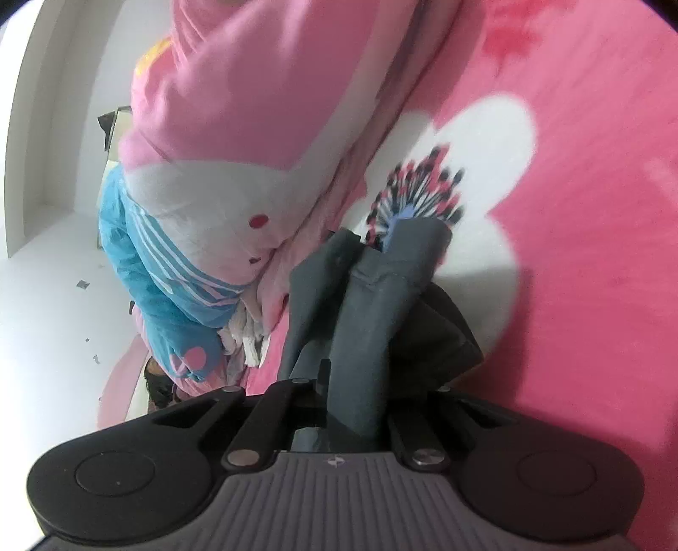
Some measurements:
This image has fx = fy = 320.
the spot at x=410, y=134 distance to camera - 22.8cm
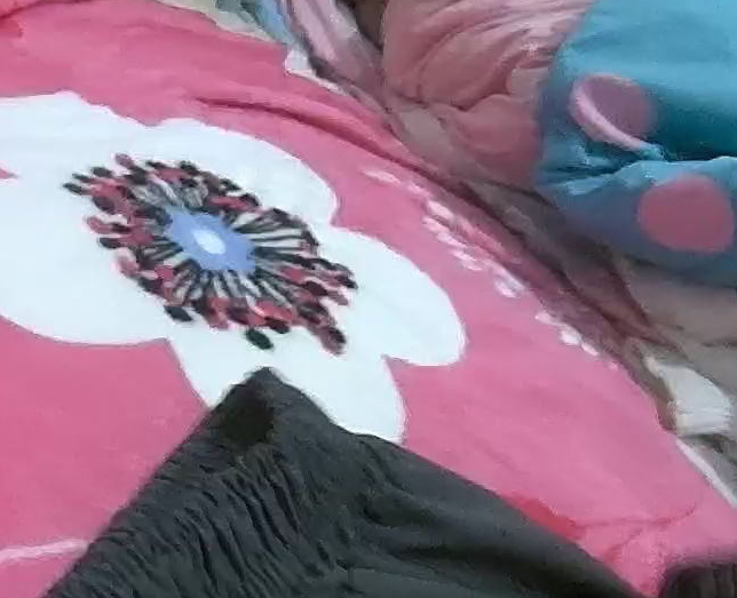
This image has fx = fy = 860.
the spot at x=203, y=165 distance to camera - 40.1cm
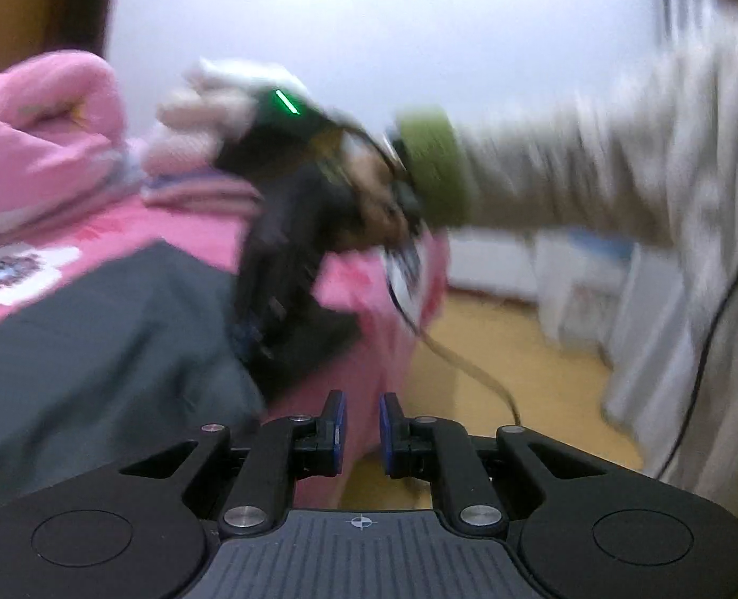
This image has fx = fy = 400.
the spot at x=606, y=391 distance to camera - 104.5cm
